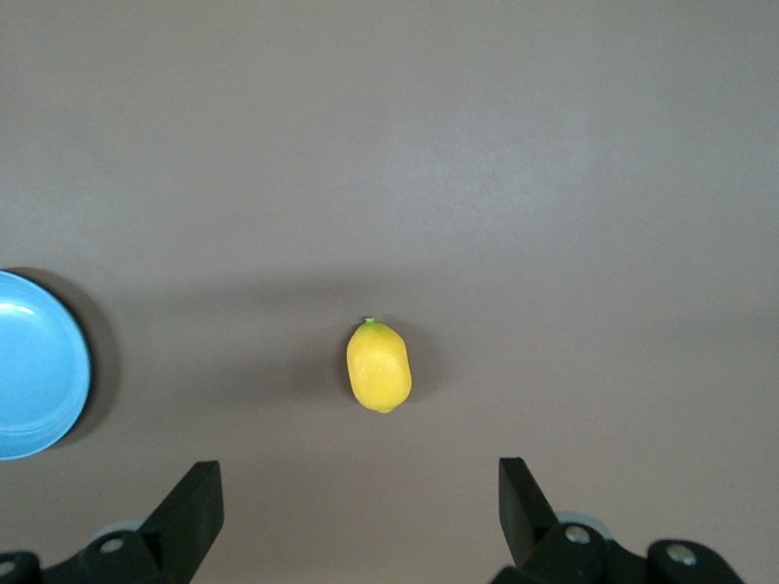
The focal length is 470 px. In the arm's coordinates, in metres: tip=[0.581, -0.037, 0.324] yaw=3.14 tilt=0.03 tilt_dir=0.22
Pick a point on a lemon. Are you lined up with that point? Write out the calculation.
Lemon: at (377, 358)
Going straight down, the gripper lands at: (387, 313)
Offset right in the picture ≈ -0.009 m
Offset up in the picture ≈ -0.034 m
Picture right, in the arm's axes = (cos(yaw), sin(yaw)) = (cos(3.14), sin(3.14)) = (-1.000, 0.002)
Picture up, in the arm's axes = (-sin(yaw), cos(yaw)) = (-0.002, -1.000)
Move = offset right · picture right + offset up · picture up = -0.009 · (-1.000, 0.002) + (-0.034) · (-0.002, -1.000) = (0.009, 0.034) m
New position = tip + move = (0.581, -0.037) + (0.009, 0.034) = (0.590, -0.003) m
Length of the move = √(0.009² + 0.034²) = 0.035 m
Lined up (within 0.02 m)? 0.035 ≥ 0.02, so no
